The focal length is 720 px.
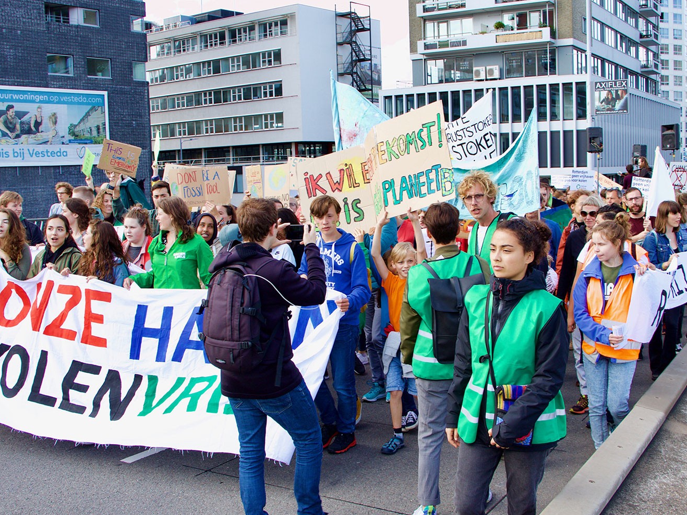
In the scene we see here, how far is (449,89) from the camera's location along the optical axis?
56.9 metres

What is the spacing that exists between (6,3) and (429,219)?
39863 mm

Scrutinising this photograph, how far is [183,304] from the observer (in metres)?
5.53

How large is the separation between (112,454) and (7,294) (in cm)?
185

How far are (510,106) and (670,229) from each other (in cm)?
5087

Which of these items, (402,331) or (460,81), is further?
(460,81)

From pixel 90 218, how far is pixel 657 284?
535 centimetres

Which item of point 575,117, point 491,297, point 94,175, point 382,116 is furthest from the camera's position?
point 575,117

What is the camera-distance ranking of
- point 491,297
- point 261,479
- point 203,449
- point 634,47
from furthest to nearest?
point 634,47, point 203,449, point 261,479, point 491,297

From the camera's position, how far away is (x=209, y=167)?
12681 millimetres

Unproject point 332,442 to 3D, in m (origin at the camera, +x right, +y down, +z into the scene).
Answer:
(-0.08, 1.37, 5.30)

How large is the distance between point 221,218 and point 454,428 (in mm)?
5356

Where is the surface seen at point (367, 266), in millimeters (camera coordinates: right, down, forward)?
(197, 74, 5809)

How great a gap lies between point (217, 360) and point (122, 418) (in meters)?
1.99

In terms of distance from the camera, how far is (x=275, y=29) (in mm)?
70232

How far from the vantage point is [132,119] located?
4224 centimetres

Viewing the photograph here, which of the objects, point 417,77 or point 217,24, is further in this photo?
point 217,24

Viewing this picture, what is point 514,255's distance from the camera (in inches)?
118

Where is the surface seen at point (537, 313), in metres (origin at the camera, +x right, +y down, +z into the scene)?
(0.81, 0.23, 2.95)

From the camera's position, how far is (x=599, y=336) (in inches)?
181

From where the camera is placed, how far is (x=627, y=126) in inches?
2457

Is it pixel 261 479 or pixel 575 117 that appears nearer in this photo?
pixel 261 479

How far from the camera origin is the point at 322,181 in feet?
21.8
